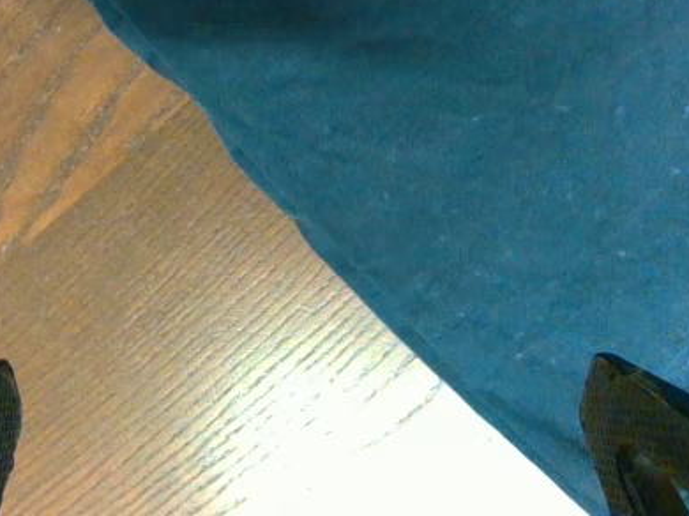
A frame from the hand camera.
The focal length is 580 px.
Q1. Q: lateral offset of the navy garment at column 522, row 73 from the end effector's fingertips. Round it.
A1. Right: 9 cm.

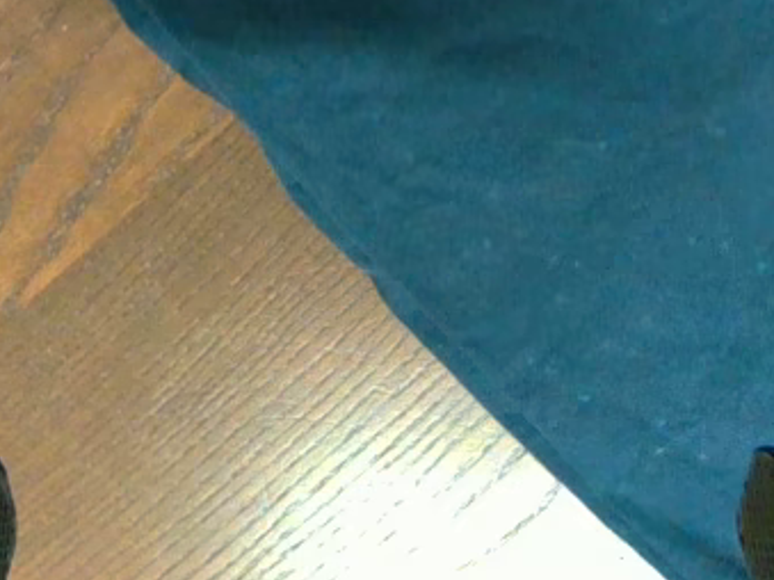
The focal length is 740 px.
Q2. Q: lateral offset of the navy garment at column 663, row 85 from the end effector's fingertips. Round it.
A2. Right: 9 cm.

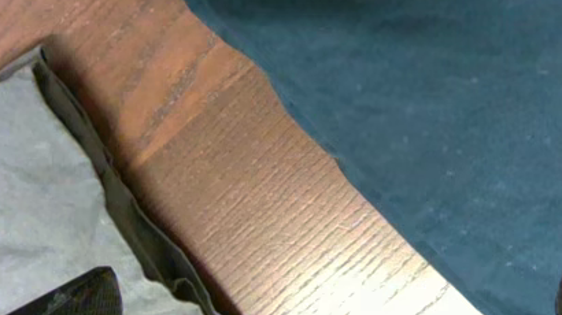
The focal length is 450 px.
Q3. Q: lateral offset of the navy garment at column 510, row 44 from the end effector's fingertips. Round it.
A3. Right: 9 cm.

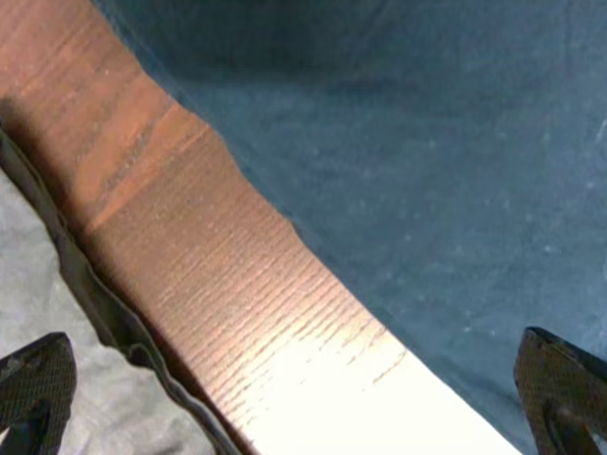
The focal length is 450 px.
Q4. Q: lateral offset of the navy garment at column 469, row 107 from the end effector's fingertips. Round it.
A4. Right: 9 cm.

